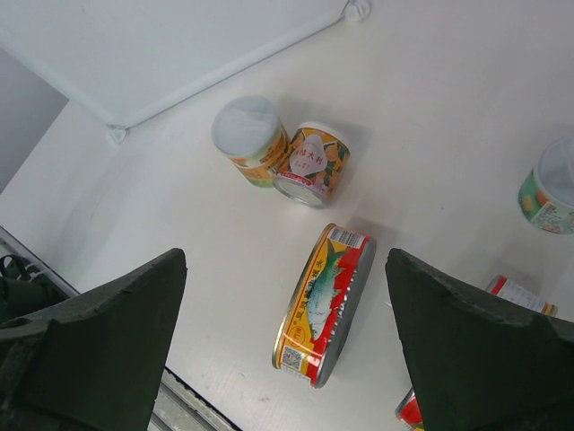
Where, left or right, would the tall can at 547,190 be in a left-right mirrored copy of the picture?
Left.
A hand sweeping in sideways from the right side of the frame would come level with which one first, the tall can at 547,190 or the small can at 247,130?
The tall can.
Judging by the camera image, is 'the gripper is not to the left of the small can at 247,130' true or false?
True.
